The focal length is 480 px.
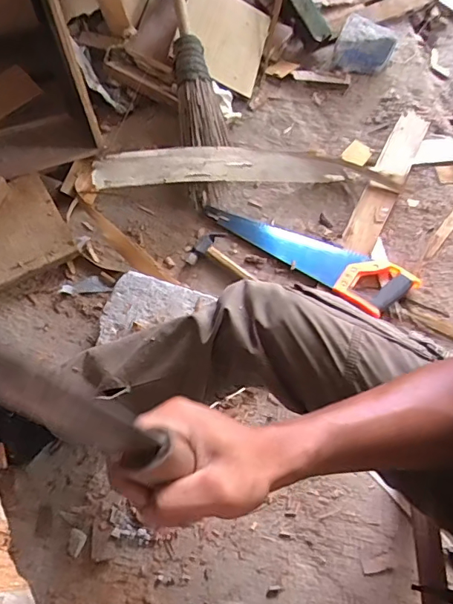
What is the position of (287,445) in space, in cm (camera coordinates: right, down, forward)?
(4.2, 9.9, 33.2)

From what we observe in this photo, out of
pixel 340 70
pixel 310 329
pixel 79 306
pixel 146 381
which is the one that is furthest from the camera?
pixel 340 70

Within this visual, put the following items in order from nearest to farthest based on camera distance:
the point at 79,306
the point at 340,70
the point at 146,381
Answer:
the point at 146,381, the point at 79,306, the point at 340,70

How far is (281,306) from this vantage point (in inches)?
21.88

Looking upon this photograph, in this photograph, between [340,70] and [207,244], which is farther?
[340,70]

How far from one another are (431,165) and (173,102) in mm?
579

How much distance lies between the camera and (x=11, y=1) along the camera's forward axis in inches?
40.41

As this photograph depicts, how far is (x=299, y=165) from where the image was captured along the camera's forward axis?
99.5 centimetres

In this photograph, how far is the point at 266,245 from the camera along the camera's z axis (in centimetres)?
98.0

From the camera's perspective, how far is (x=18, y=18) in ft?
3.481

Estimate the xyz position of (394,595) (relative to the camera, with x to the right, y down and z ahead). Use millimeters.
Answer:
(251, 438, 716)

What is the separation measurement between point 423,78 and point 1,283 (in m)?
1.064

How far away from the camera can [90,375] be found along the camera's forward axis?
2.242 feet

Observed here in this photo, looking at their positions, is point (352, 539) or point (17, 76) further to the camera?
point (17, 76)

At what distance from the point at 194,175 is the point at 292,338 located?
0.497 metres

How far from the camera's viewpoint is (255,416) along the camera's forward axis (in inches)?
32.63

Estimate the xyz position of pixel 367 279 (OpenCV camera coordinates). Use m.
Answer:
(0.269, -0.043, 0.925)

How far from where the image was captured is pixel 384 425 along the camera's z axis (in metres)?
0.371

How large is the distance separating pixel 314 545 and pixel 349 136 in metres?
0.834

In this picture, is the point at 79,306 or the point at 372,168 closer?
the point at 79,306

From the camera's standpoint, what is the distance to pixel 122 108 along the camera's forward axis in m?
1.084

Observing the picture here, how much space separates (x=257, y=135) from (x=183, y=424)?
35.67 inches

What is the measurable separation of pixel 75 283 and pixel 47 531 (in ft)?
1.401
